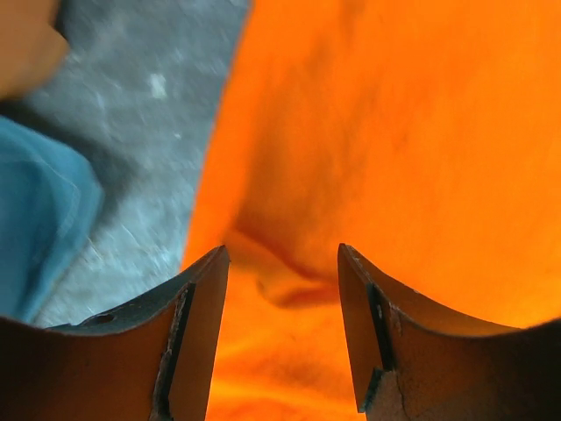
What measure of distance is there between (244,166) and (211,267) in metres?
0.06

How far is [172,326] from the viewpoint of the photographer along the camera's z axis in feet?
0.25

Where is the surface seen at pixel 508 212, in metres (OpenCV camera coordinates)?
(0.108, 0.000, 0.164)

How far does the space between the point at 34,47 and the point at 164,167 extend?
66mm

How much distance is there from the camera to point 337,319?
176mm

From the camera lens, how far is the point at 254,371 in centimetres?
18.2

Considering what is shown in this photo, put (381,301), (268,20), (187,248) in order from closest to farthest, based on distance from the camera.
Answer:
1. (381,301)
2. (268,20)
3. (187,248)

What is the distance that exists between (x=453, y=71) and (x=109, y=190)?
0.17m

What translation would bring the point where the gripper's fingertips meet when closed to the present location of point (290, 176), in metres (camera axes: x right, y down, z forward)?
(0.004, -0.035, 0.013)

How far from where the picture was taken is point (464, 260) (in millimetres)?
169

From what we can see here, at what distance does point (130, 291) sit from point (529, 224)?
0.20 m

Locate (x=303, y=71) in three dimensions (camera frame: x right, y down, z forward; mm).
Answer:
(8, -62, 150)

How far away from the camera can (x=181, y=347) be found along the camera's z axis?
8.3 centimetres

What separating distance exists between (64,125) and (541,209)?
0.760 feet

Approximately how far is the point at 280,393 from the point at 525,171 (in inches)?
6.58

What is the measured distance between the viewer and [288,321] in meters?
0.18

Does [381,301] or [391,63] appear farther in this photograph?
[391,63]

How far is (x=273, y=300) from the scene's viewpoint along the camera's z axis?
17.4 cm

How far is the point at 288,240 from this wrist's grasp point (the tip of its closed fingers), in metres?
0.02

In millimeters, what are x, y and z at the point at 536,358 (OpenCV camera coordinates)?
(27, 16, 36)

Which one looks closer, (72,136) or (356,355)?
(356,355)

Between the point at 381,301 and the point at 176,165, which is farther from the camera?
the point at 176,165

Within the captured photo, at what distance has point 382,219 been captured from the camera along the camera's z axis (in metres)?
0.17

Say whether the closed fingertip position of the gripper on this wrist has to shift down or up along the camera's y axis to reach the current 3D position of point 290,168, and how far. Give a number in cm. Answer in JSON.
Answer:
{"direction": "up", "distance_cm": 3.9}

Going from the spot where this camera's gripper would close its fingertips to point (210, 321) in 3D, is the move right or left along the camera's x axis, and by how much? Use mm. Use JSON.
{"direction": "left", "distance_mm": 23}

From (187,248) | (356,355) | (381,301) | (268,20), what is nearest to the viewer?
(381,301)

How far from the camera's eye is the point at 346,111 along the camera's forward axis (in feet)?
0.51
